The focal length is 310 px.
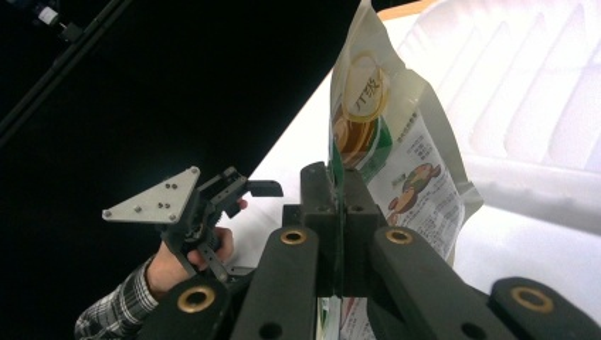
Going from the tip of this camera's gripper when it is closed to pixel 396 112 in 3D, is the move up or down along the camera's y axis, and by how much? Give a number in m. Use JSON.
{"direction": "up", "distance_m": 0.029}

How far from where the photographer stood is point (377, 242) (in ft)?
0.226

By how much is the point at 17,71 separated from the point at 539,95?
1223 mm

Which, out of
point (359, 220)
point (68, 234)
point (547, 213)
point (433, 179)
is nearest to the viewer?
point (359, 220)

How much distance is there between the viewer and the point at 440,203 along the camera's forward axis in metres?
0.150

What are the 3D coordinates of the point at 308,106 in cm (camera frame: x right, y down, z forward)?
(1.5, -11.1, 54.7)

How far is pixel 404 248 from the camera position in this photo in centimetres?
6.6

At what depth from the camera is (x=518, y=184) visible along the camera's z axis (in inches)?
9.46

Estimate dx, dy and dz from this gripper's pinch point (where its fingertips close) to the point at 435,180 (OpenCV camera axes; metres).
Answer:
(0.053, -0.002, 0.028)

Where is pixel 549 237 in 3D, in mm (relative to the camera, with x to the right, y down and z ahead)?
(171, 47, 210)

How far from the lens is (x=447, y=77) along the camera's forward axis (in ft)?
1.061

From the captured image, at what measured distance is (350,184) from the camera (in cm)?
9.4

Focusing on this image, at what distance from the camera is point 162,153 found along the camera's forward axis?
1157 mm

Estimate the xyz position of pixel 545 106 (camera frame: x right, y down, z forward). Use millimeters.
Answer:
(210, -54, 262)

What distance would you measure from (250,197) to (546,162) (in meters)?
0.382

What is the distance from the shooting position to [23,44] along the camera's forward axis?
2.901 feet

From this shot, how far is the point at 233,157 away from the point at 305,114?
0.820m

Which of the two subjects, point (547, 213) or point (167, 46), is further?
point (167, 46)

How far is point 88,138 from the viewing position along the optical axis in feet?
3.349

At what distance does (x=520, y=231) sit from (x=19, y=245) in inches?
52.13

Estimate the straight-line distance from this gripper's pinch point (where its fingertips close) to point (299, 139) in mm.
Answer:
394

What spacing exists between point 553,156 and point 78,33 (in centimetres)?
117.0

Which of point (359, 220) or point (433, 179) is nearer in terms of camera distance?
point (359, 220)

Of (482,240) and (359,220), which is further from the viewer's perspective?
(482,240)

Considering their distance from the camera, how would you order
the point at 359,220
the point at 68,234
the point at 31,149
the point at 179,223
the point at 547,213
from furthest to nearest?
1. the point at 68,234
2. the point at 31,149
3. the point at 179,223
4. the point at 547,213
5. the point at 359,220

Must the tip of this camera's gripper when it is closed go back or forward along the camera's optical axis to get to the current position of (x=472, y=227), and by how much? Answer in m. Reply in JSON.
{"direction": "forward", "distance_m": 0.135}

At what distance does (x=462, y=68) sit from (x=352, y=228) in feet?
1.033
